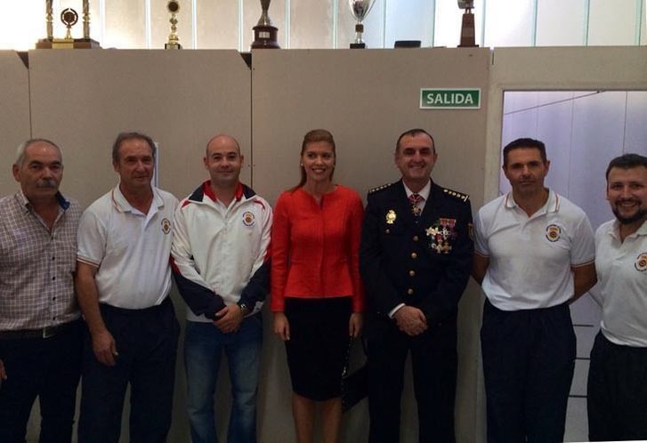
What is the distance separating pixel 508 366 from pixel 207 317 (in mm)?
1370

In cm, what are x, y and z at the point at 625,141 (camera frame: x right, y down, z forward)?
(224, -59, 402)

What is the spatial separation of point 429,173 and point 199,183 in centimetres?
124

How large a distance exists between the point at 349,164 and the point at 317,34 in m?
1.35

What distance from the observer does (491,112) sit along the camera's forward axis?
2809 mm

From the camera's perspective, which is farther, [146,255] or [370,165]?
[370,165]

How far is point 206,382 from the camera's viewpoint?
2637 mm

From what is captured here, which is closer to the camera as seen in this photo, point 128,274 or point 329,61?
point 128,274

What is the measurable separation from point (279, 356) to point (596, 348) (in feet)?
5.23

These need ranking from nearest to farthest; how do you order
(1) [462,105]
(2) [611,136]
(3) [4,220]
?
(3) [4,220] < (1) [462,105] < (2) [611,136]

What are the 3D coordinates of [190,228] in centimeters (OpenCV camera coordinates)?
(-63, 3, 255)

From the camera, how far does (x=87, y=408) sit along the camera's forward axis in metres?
2.41

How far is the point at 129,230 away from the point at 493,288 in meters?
1.67

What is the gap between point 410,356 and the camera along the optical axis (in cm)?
275

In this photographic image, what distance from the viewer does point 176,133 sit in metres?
2.95

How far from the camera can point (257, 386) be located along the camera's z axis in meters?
2.76

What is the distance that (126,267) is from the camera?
2.41 m

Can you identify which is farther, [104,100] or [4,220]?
[104,100]

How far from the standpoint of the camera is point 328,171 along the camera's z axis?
2.57m

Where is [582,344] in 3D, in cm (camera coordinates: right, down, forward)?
(204, 97, 427)

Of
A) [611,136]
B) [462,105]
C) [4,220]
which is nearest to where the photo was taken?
[4,220]

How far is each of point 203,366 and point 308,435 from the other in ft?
2.12

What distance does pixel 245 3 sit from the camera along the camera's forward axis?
380 centimetres
